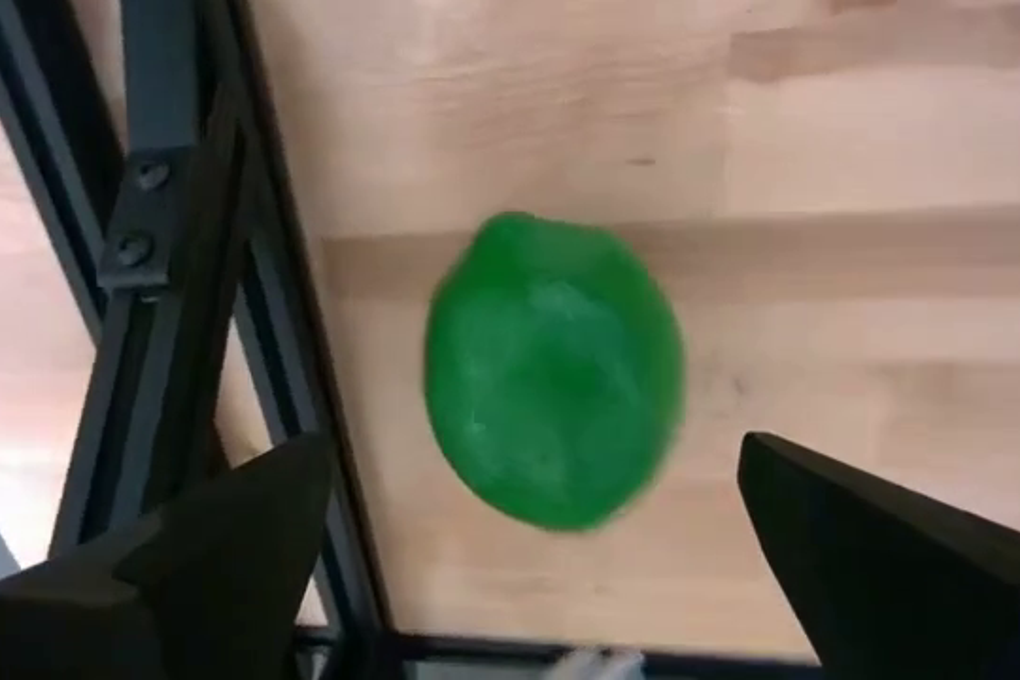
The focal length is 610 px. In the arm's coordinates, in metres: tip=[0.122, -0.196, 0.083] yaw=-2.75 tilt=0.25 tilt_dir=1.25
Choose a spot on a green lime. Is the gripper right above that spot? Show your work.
Green lime: at (554, 369)
Where the gripper would land: (547, 363)
Gap right in the image ~ 0.001 m
Gap up in the image ~ -0.002 m
Image right, in the arm's axes = (cos(yaw), sin(yaw)) = (cos(-2.75), sin(-2.75)) = (-0.924, -0.382)
Image up, in the arm's axes = (-sin(yaw), cos(yaw)) = (0.382, -0.924)
Move = gap right * image right + gap up * image up = 0.001 * (-0.924, -0.382) + (-0.002) * (0.382, -0.924) = (-0.002, 0.001) m
New position = tip + move = (0.122, -0.196) + (-0.002, 0.001) = (0.120, -0.195) m
Length of the move = sqrt((-0.002)**2 + 0.001**2) = 0.002 m
Lined up (within 0.02 m)? 0.002 < 0.02, so yes
